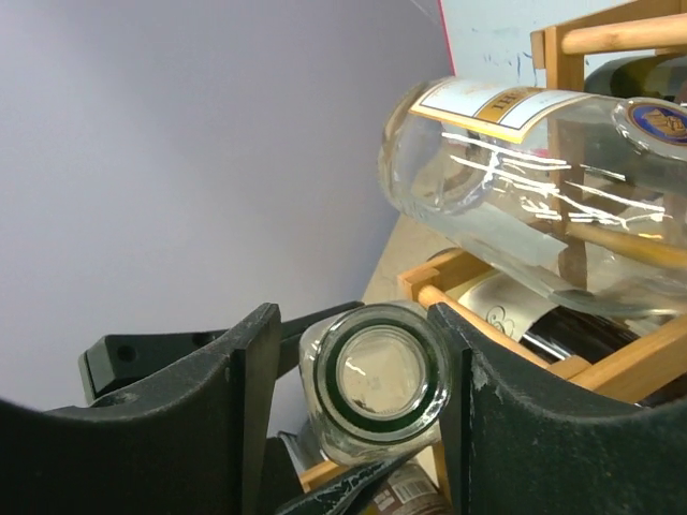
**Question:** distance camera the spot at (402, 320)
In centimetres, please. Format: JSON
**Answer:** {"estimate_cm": 11.6}

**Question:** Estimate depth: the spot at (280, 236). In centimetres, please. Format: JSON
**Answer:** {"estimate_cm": 71.0}

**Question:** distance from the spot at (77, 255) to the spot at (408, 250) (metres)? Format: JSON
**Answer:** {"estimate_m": 0.443}

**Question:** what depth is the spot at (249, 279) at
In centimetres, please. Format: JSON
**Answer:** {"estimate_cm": 69.8}

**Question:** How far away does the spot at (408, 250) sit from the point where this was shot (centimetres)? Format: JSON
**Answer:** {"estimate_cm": 69.0}

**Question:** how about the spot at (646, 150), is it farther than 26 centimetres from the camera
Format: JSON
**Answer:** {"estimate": false}

